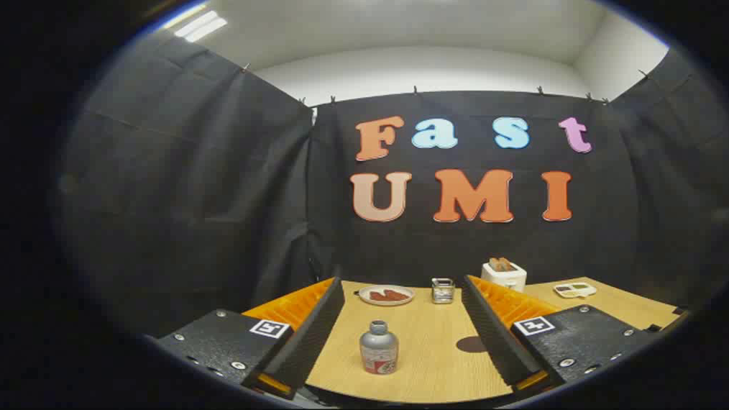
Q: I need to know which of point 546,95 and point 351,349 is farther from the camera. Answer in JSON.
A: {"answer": "point 546,95"}
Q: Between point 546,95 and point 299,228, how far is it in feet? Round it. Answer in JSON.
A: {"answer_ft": 6}
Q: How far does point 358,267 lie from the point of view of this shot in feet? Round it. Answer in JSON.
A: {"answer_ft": 4}
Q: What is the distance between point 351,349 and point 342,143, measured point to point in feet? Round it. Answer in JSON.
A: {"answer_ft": 4}
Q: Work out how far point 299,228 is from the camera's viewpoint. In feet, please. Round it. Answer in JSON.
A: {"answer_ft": 4}
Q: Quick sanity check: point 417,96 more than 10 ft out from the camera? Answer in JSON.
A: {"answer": false}
